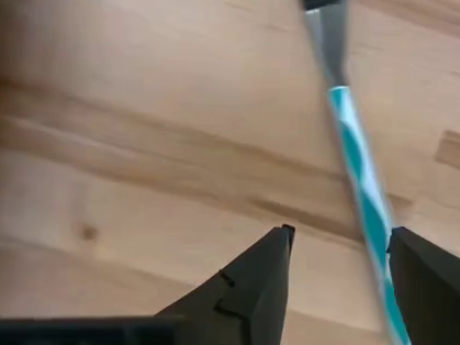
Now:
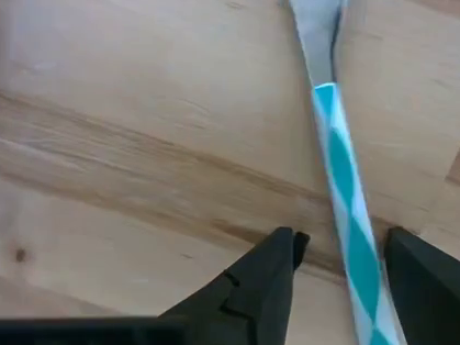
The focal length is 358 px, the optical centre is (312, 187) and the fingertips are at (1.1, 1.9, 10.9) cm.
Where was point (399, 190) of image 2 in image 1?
[398, 169]
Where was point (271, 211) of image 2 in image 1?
[298, 189]
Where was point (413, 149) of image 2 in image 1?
[407, 136]
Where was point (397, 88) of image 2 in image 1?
[394, 88]
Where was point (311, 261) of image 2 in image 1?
[332, 231]
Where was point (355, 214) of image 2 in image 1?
[367, 193]
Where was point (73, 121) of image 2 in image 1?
[134, 120]
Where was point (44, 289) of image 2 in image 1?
[109, 262]
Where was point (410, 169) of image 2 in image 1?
[405, 152]
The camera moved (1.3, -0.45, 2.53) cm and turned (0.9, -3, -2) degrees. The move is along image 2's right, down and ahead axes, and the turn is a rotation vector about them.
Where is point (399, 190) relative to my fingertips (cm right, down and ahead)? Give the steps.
Match in image 1: (398, 169)
Lens distortion: small
Corrected for the turn = (398, 169) rotated by (-0.9, 3, 2) degrees = (419, 178)
Parallax in x = 419 - 399 = 20 px
Pixels from centre = 419 - 312 = 107 px
Depth = (focal length * move right - pixels from centre * move ahead) / parallax = (358 * 1.3 - 107 * 2.53) / 20 = (465.4 - 270.71) / 20 = 194.69 / 20 = 9.7 cm
Right of the camera = (x - centre x) * depth / focal length = (399 - 312) * 9.7 / 358 = 2.4 cm
Down from the camera = (y - centre y) * depth / focal length = (190 - 187) * 9.7 / 358 = 0.1 cm
Offset = (right, down, depth) - fingertips = (2.4, 0.1, 9.7) - (1.1, 1.9, 10.9) = (1.3, -1.8, -1.2) cm
Would the fingertips close on that exact spot? no
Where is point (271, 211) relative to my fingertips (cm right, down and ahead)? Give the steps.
Match in image 1: (298, 189)
Lens distortion: small
Corrected for the turn = (298, 189) rotated by (-0.9, 3, 2) degrees = (317, 194)
Parallax in x = 317 - 271 = 46 px
Pixels from centre = 317 - 312 = 5 px
Depth = (focal length * move right - pixels from centre * move ahead) / parallax = (358 * 1.3 - 5 * 2.53) / 46 = (465.4 - 12.65) / 46 = 452.75 / 46 = 9.8 cm
Right of the camera = (x - centre x) * depth / focal length = (271 - 312) * 9.8 / 358 = -1.1 cm
Down from the camera = (y - centre y) * depth / focal length = (211 - 187) * 9.8 / 358 = 0.7 cm
Offset = (right, down, depth) - fingertips = (-1.1, 0.7, 9.8) - (1.1, 1.9, 10.9) = (-2.2, -1.2, -1.1) cm
Would the fingertips close on that exact spot? maybe
